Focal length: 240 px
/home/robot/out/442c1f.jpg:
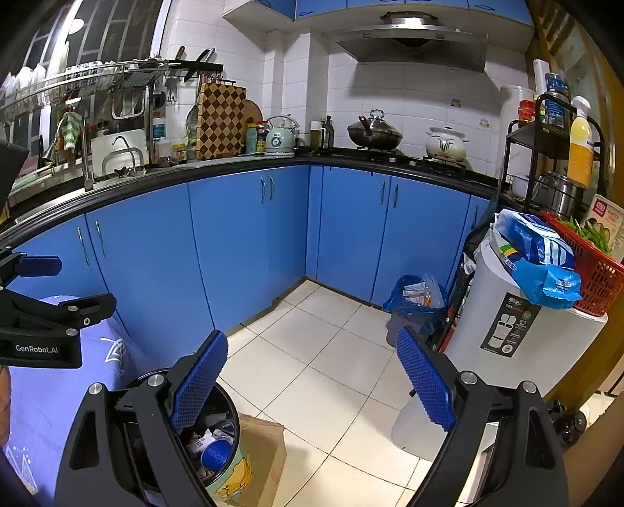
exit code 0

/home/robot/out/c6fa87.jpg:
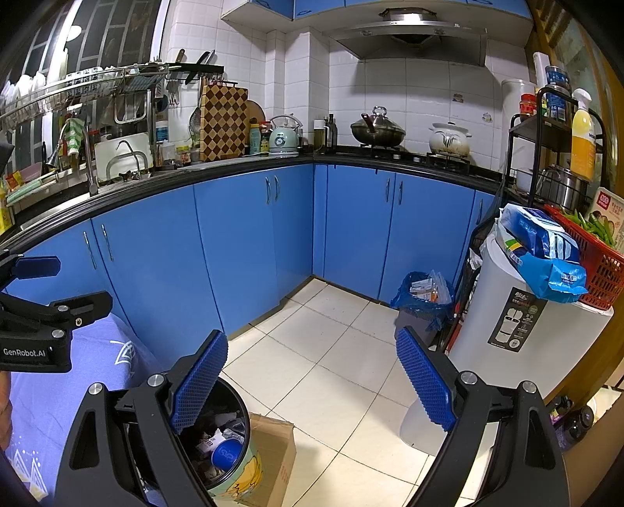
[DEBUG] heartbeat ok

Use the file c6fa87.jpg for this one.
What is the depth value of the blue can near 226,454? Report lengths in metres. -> 0.321 m
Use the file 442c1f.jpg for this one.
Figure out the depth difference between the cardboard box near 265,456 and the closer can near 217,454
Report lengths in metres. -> 0.086 m
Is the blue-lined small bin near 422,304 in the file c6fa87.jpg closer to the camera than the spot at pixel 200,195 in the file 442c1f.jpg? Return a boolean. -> false
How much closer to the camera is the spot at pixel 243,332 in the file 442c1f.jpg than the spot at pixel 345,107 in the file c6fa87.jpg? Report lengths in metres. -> 0.338 m
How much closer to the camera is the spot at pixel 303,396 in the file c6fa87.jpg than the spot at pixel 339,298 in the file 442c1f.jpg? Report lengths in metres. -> 0.604 m
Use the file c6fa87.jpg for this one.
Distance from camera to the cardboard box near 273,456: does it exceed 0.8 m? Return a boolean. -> false
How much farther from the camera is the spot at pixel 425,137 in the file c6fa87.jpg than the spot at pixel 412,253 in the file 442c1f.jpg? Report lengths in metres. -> 0.177 m
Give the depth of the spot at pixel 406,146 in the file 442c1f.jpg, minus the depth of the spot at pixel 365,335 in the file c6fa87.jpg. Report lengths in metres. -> 0.222 m
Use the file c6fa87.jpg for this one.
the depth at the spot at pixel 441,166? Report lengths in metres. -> 1.066 m
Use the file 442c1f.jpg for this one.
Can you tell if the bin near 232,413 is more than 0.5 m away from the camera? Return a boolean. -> false
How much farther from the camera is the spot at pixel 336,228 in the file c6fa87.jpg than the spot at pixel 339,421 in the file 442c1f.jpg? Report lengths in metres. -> 0.580 m
